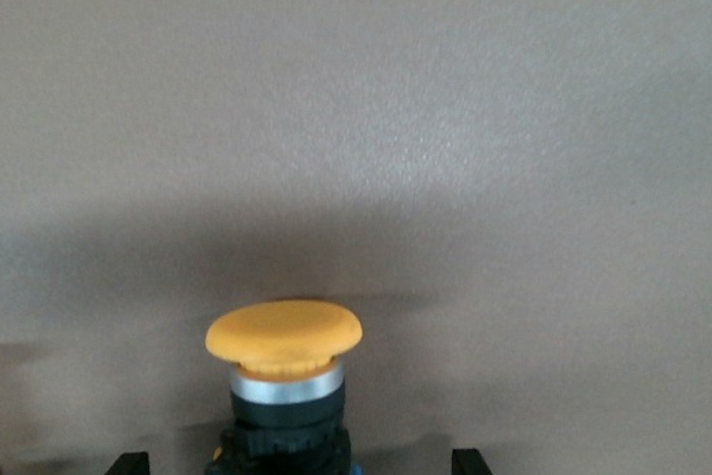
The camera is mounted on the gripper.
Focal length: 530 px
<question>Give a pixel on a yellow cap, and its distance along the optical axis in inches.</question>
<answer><284, 331>, 5 inches</answer>
